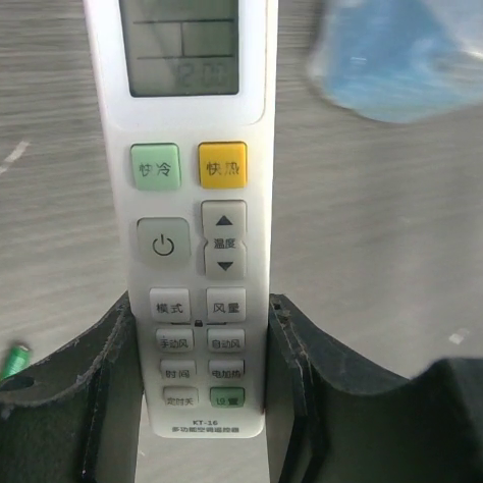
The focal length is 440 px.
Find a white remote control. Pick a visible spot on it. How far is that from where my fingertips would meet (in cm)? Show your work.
Where the fingertips would meet: at (209, 299), depth ~ 14.9 cm
White remote control: at (184, 51), depth ~ 8.3 cm
Ahead = object depth - fingertip depth = 8.3 - 14.9 = -6.6 cm
Right of the fingertips ~ -0.3 cm
Down from the fingertips ~ -5.5 cm
Distance = sqrt(ahead**2 + right**2 + down**2) = sqrt((-6.6)**2 + (-0.3)**2 + (-5.5)**2) = 8.6 cm
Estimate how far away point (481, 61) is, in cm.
23.2
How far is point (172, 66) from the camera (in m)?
0.084
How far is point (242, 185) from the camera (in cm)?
9.5
